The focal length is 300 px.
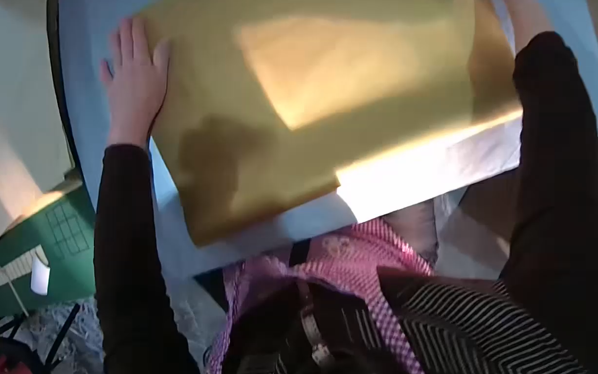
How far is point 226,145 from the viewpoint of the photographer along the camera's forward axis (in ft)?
1.158

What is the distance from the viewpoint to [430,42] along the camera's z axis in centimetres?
31.9

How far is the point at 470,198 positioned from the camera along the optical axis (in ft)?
2.859

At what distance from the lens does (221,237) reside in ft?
1.251

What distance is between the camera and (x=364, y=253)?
42.4cm

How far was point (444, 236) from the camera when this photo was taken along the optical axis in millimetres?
958

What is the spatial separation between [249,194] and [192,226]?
0.304 ft

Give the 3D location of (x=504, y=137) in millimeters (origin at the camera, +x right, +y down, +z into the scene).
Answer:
(298, -78, 363)

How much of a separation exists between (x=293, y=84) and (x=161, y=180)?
0.696ft

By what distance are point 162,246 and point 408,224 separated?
374 mm

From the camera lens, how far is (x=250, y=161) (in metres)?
0.353

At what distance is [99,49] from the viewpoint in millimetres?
350

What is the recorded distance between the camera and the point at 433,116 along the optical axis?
0.330m

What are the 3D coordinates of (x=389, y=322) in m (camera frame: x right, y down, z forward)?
(0.065, 0.099, 0.197)

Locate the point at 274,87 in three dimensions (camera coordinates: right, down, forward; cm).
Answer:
(-3.1, -11.8, 34.3)
